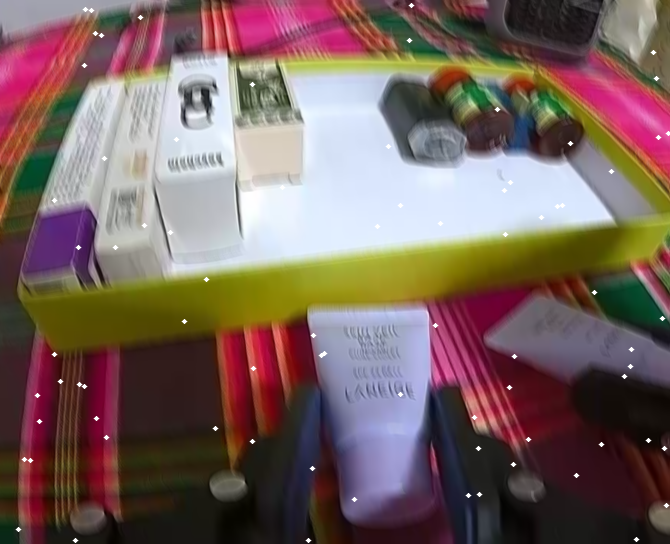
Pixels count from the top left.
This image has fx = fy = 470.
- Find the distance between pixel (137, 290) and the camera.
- 5.6 inches
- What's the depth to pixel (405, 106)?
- 9.8 inches
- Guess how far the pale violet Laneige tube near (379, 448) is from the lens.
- 4.2 inches
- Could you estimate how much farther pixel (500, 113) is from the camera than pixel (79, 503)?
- 4.4 inches
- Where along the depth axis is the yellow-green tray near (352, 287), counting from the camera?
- 6.5 inches
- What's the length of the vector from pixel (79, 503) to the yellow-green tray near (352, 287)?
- 4.7 inches
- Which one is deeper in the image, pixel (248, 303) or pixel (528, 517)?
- Pixel (248, 303)
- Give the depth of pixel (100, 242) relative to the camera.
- 5.8 inches
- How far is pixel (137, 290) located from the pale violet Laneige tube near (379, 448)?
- 3.5 inches
